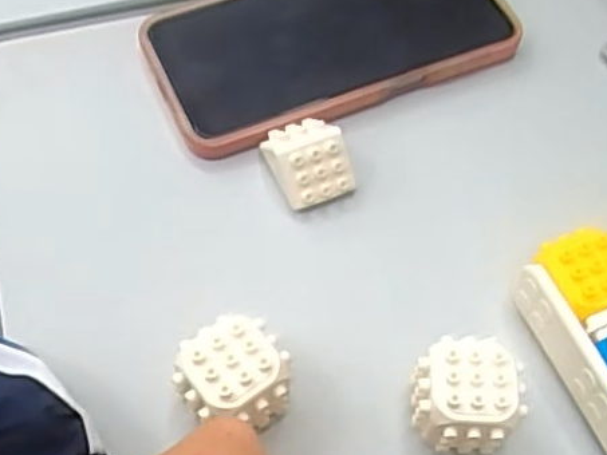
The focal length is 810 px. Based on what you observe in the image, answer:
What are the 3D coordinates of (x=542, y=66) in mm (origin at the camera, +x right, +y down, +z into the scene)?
(115, -77, 392)

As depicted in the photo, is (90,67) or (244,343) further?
(90,67)

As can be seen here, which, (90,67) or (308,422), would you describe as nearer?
(308,422)

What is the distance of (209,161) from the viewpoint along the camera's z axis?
0.360 metres

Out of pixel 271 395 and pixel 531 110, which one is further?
pixel 531 110

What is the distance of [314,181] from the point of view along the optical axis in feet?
1.118

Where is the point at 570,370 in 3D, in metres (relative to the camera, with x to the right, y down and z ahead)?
(0.098, 0.053, 0.291)

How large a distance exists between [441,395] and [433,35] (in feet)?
0.602

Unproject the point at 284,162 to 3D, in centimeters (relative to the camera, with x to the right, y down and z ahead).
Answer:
(-0.8, -2.6, 33.7)

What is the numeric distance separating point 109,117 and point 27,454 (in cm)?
16.8

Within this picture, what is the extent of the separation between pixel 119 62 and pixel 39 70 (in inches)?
1.48

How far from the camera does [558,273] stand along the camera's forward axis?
296 mm

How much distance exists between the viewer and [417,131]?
37.1cm

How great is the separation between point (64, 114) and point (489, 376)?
0.225 metres

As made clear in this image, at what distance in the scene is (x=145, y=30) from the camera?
38.4 centimetres

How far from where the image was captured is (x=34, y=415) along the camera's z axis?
0.262 m

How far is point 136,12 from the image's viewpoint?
15.91 inches

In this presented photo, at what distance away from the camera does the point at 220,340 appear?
278 mm

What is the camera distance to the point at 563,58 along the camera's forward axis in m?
0.394

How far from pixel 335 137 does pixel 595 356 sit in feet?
0.446
